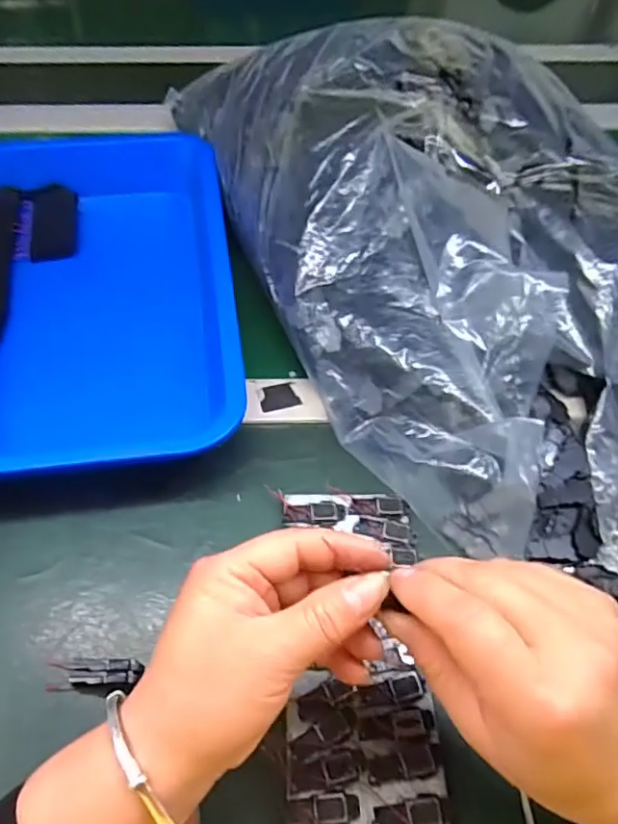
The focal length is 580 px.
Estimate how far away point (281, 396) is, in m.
0.419
